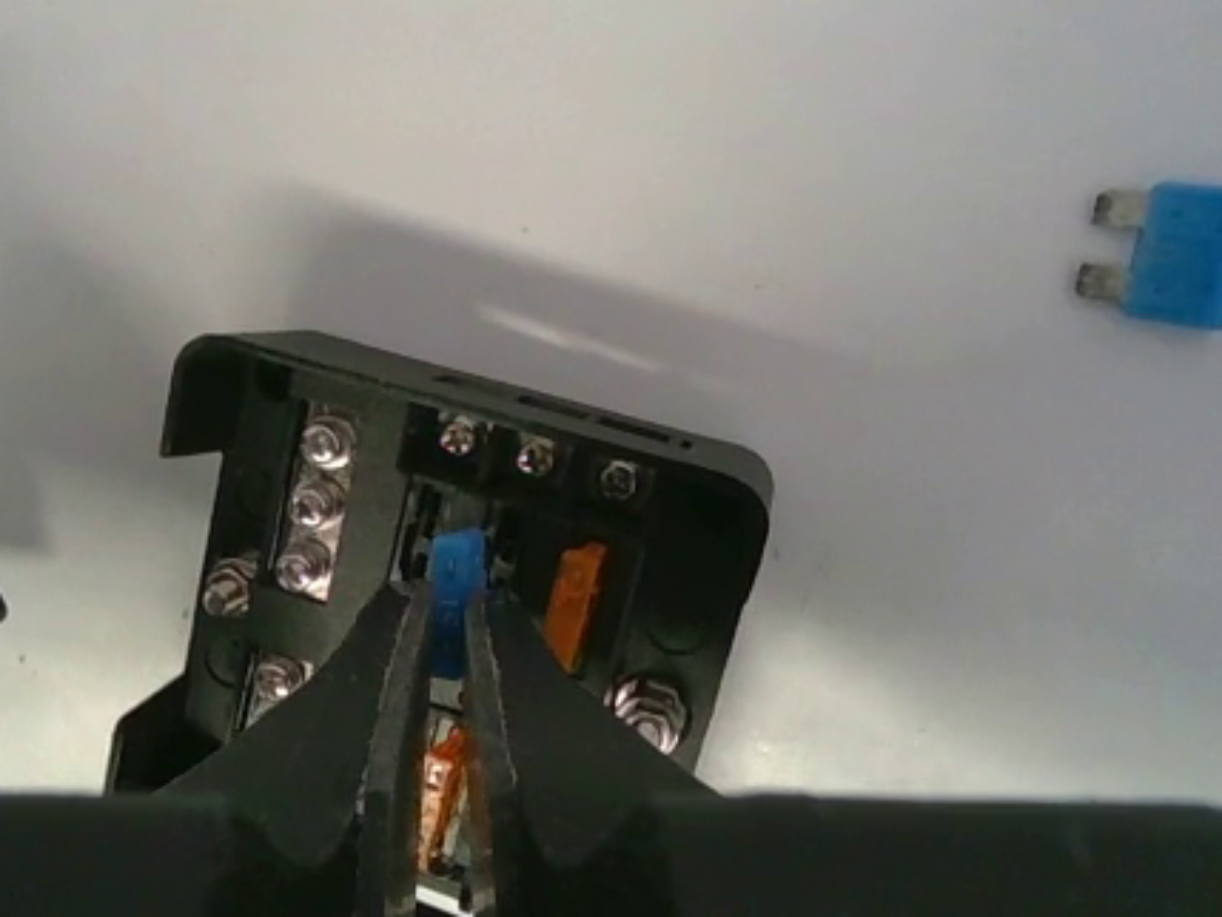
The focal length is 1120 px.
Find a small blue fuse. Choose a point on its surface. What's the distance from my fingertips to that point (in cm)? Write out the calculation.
Where the fingertips would meet: at (423, 610), depth ~ 14.9 cm
Small blue fuse: at (1189, 226), depth ~ 14.9 cm
Ahead = object depth - fingertip depth = 14.9 - 14.9 = 0.0 cm
Right of the fingertips ~ 10.3 cm
Down from the fingertips ~ -5.1 cm
Total distance = sqrt(ahead**2 + right**2 + down**2) = sqrt(0.0**2 + 10.3**2 + (-5.1)**2) = 11.5 cm
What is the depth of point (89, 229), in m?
0.201
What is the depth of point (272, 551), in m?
0.170
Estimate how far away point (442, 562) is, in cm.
14.2
